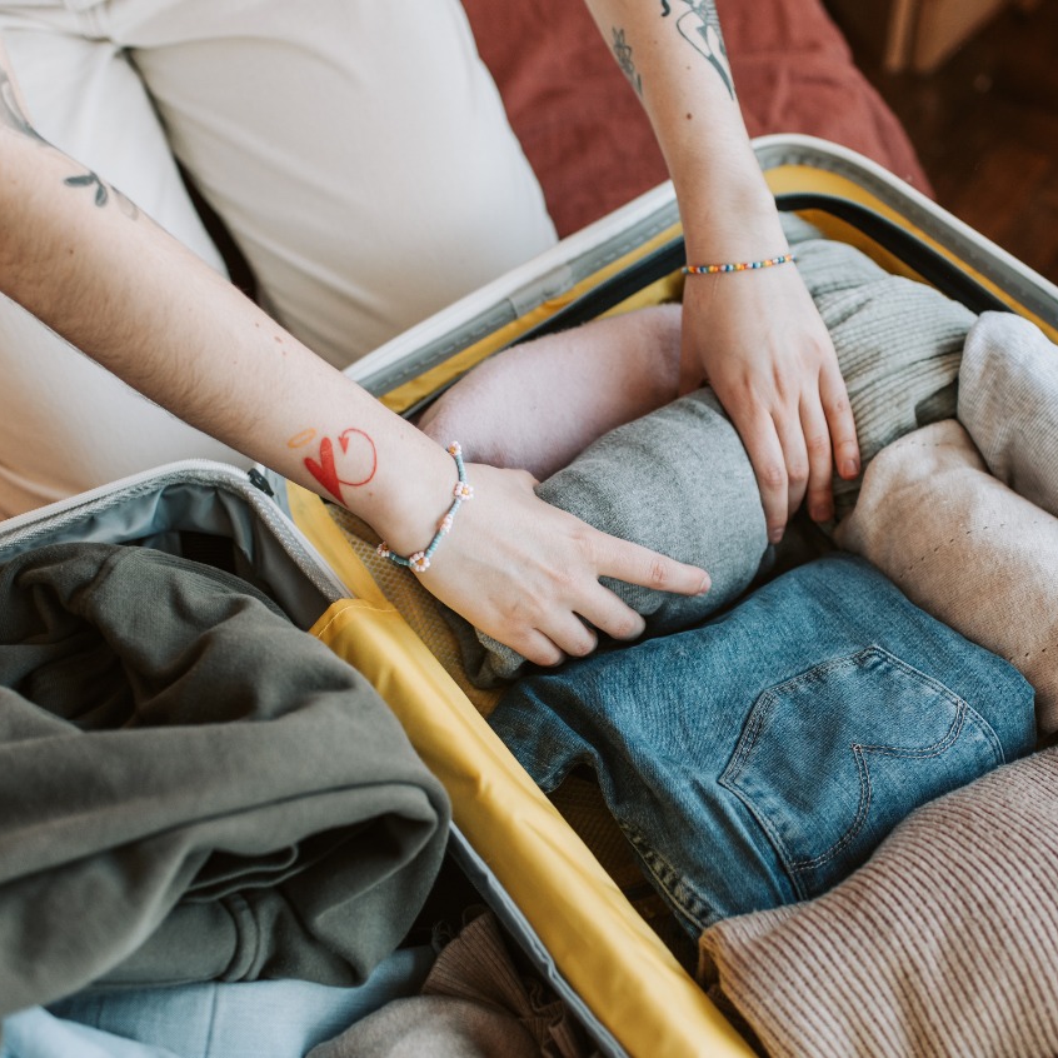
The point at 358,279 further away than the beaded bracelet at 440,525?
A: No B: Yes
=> B
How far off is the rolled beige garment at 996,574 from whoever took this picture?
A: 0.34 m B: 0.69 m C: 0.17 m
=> B
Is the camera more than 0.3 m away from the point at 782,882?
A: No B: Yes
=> B
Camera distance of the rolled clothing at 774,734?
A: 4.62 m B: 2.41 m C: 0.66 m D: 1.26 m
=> C
